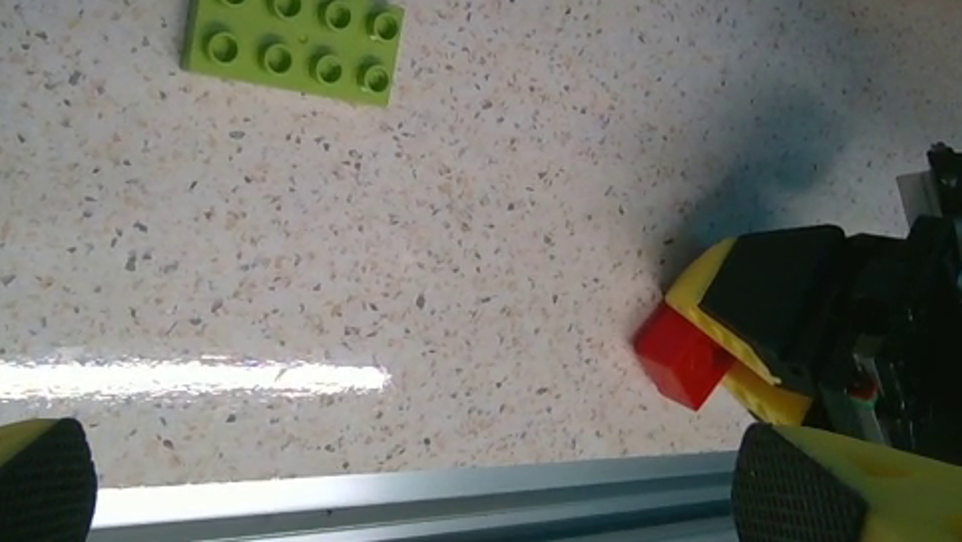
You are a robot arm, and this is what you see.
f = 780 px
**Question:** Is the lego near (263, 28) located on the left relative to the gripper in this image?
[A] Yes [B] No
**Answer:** A

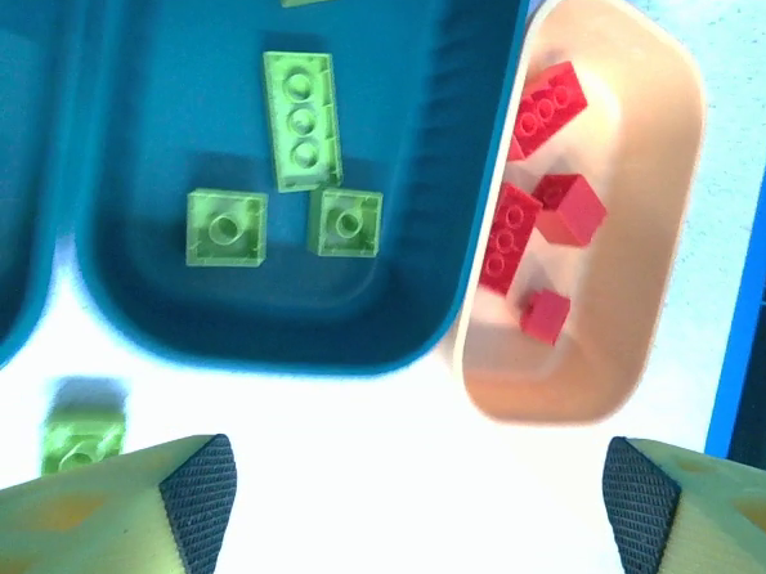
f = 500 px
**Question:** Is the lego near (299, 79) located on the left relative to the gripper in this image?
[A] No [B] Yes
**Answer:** B

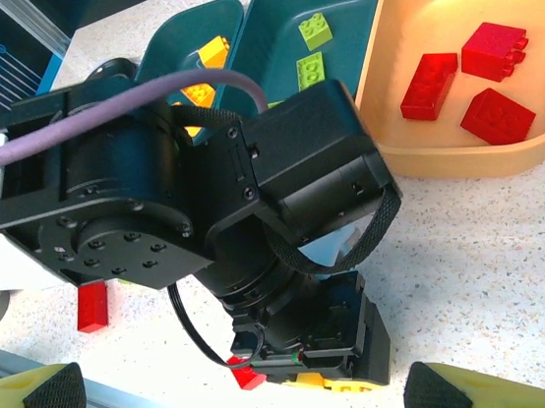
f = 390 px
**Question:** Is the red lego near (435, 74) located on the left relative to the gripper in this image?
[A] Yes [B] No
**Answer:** B

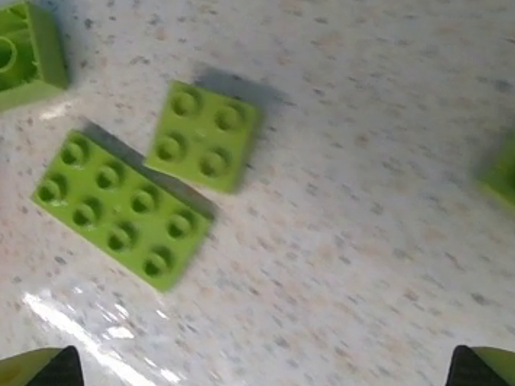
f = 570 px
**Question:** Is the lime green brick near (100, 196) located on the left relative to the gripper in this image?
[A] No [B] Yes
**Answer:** B

